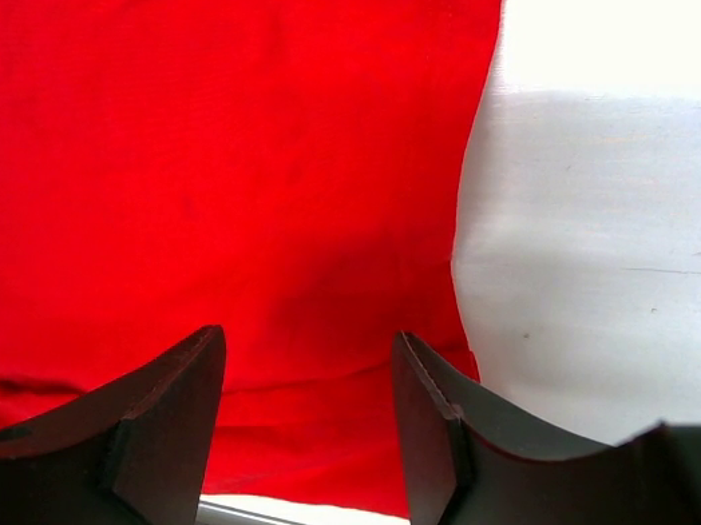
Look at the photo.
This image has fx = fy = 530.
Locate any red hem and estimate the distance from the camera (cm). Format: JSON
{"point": [301, 485], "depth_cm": 24.8}
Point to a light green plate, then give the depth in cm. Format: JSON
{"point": null, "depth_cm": null}
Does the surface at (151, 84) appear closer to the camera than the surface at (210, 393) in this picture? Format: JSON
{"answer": false}
